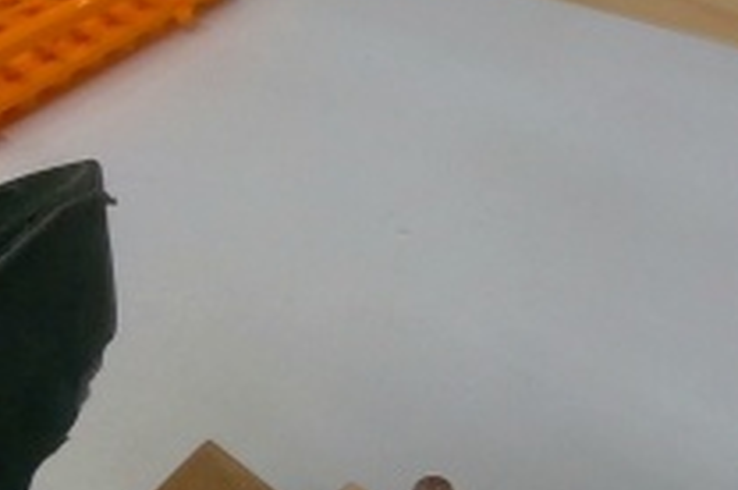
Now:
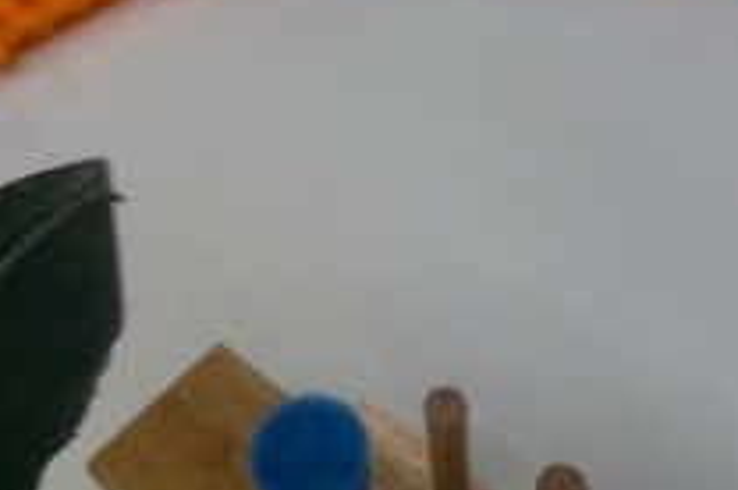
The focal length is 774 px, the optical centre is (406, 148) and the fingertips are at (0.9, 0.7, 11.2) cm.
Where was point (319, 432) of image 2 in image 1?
out of view
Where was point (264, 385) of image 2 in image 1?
[255, 483]
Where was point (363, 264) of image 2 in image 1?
[349, 340]
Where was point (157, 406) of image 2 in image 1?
out of view
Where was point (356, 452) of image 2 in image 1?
out of view
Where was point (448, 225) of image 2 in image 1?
[434, 296]
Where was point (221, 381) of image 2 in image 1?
[211, 481]
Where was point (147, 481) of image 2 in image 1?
out of view
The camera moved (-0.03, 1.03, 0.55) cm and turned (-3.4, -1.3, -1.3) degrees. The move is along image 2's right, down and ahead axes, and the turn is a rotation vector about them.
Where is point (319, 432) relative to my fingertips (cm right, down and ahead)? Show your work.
Same point in image 1: out of view, so can't triangulate
Depth by eye ≈ 10.6 cm
Right of the camera = (x − centre x) × depth / focal length = (319 − 406) × 10.6 / 774 = -1.2 cm
Down from the camera = (y − centre y) × depth / focal length = (432 − 148) × 10.6 / 774 = 3.9 cm
Offset = (right, down, depth) − fingertips = (-1.2, 3.9, 10.6) − (0.9, 0.7, 11.2) = (-2.1, 3.2, -0.6) cm
Between the fingers? no
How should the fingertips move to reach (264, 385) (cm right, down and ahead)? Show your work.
Same point in image 1: (255, 483)
Lens distortion: small
Without the rotation = (255, 483) rotated by (3.4, 1.3, 1.3) degrees = (270, 425)
Parallax in y = 425 − 385 = 40 px
Pixels from centre = 425 − 148 = 277 px
Depth = (focal length × move down − pixels from centre × move ahead) / parallax = (774 × 1.03 − 277 × 0.55) / 40 = (797.22 − 152.35) / 40 = 644.87 / 40 = 16.1 cm
Right of the camera = (x − centre x) × depth / focal length = (264 − 406) × 16.1 / 774 = -3.0 cm
Down from the camera = (y − centre y) × depth / focal length = (385 − 148) × 16.1 / 774 = 4.9 cm
Offset = (right, down, depth) − fingertips = (-3.0, 4.9, 16.1) − (0.9, 0.7, 11.2) = (-3.9, 4.2, 4.9) cm
Between the fingers? no
